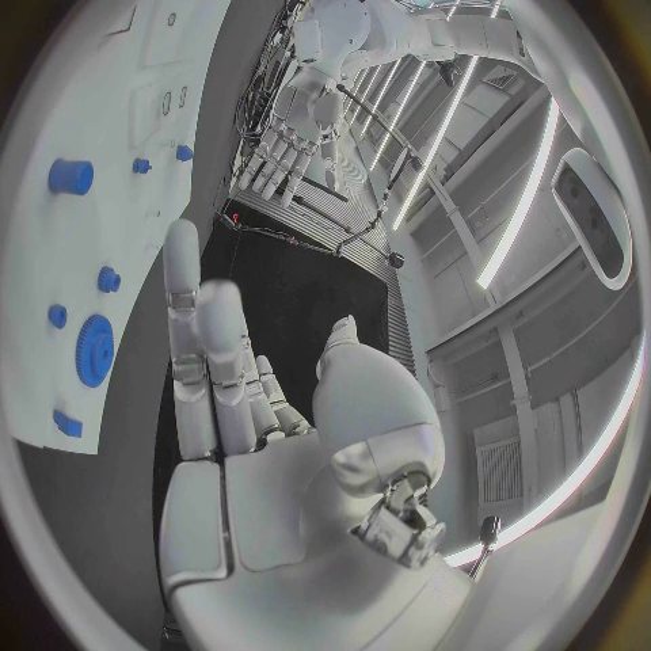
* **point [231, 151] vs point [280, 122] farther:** Point [231, 151].
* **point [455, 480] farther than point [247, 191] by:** 0.43 meters.
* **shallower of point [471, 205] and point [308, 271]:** Point [308, 271].
